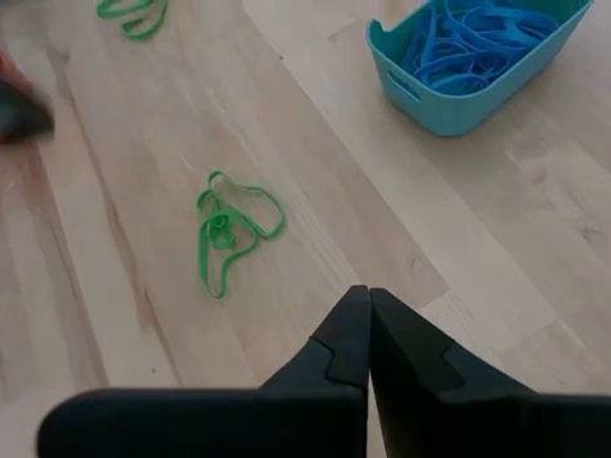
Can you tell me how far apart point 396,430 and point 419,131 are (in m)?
0.279

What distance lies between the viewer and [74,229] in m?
0.353

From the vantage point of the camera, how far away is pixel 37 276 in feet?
1.125

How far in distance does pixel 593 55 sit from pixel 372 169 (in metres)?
0.201

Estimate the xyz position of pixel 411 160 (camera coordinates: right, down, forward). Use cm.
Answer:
(8.2, -5.2, 31.1)

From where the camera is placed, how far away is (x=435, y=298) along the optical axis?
26.8 centimetres

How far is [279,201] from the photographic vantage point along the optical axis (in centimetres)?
32.2

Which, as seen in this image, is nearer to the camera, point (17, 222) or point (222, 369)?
point (222, 369)

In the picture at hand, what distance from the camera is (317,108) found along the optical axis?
34.8cm

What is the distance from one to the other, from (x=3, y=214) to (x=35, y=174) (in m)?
0.043

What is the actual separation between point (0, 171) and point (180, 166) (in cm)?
18.1

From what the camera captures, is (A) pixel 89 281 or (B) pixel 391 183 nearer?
(B) pixel 391 183

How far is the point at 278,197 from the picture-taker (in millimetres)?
323

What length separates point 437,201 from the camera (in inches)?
11.57

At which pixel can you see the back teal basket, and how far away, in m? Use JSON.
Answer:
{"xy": [472, 57], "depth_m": 0.300}

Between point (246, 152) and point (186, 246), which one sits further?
point (246, 152)

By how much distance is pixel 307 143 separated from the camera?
1.106ft

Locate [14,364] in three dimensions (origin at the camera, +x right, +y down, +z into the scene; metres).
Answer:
(-0.215, 0.101, 0.317)
